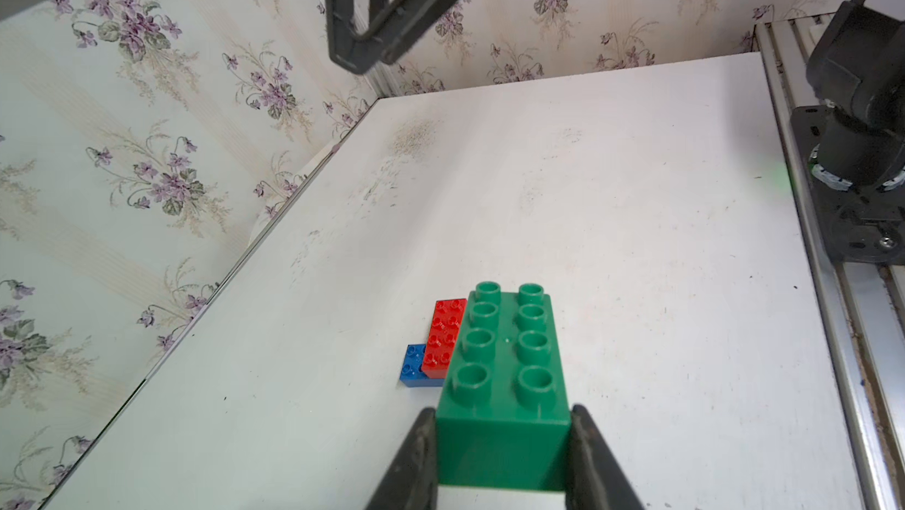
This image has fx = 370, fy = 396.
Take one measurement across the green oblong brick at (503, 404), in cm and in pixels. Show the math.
Actual size ≈ 5.8 cm
Edges: (499, 489), (510, 293)
Apparent size = √((510 - 499)² + (489 - 293)²) = 196 px
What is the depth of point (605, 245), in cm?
39.5
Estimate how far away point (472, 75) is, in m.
0.796
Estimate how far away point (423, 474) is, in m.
0.074
